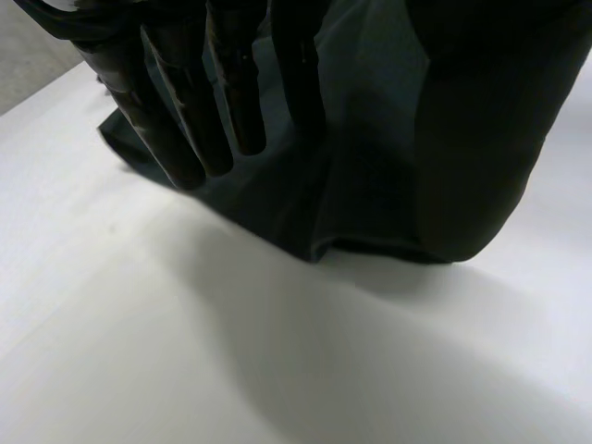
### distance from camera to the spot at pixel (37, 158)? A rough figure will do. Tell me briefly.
It's roughly 0.46 m from the lens.

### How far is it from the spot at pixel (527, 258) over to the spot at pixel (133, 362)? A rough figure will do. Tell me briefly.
Close to 0.28 m.

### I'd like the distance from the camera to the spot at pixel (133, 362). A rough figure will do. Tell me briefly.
I'd say 0.26 m.

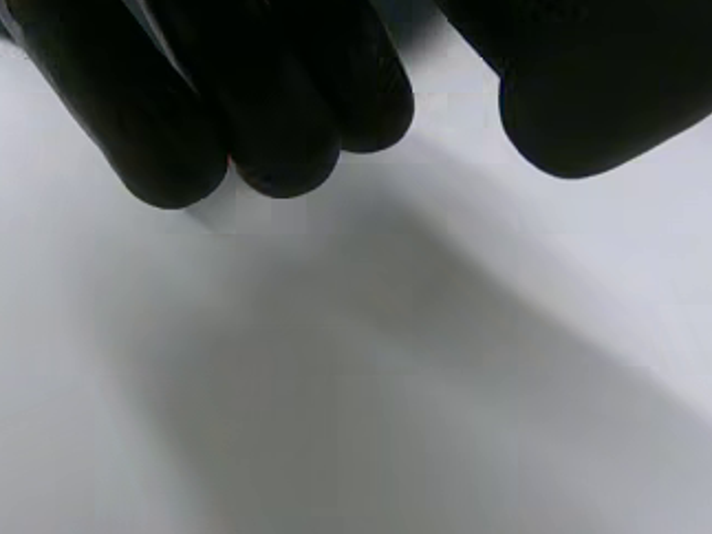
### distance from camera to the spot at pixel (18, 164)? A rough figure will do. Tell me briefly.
It's roughly 0.39 m from the lens.

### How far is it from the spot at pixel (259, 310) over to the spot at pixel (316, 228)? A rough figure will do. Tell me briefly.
Close to 0.04 m.

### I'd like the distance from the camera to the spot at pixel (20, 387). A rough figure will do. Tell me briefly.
I'd say 0.33 m.

